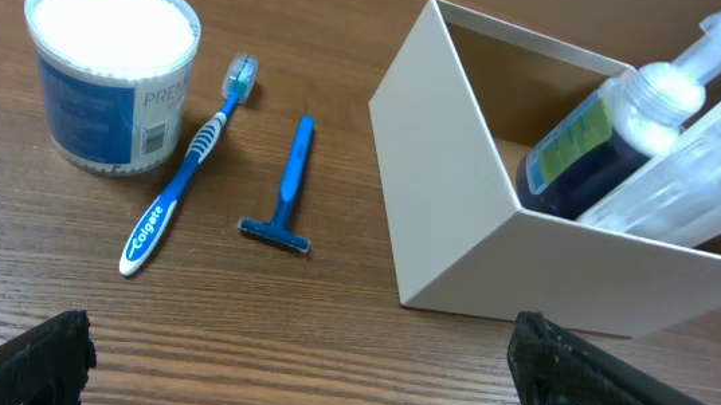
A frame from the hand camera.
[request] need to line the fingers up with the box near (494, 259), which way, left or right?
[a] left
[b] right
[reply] [b] right
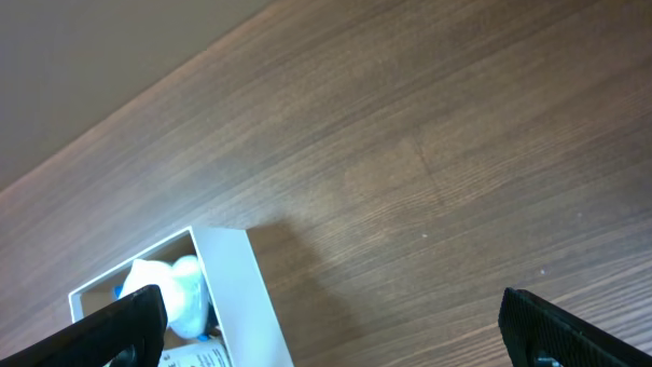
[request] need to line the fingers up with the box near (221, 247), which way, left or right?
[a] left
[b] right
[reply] [a] left
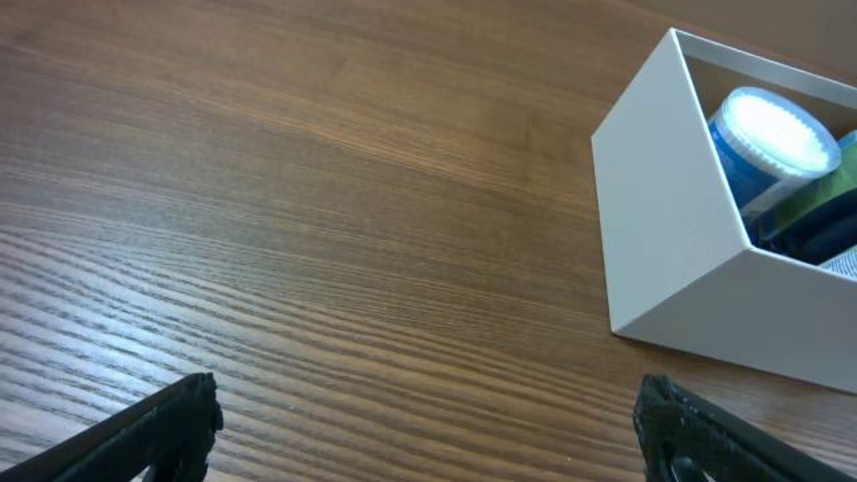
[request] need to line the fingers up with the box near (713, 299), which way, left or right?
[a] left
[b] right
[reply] [b] right
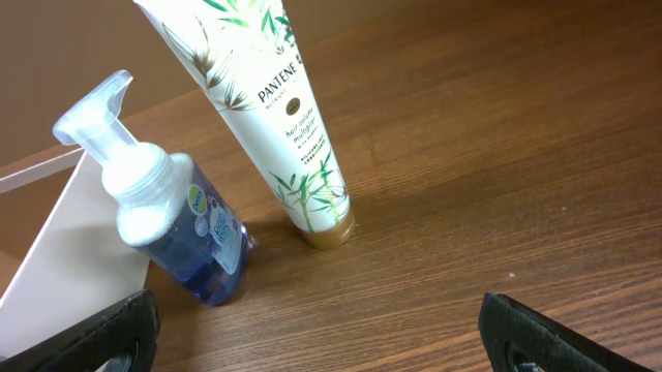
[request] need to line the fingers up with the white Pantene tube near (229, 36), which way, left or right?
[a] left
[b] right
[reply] [a] left
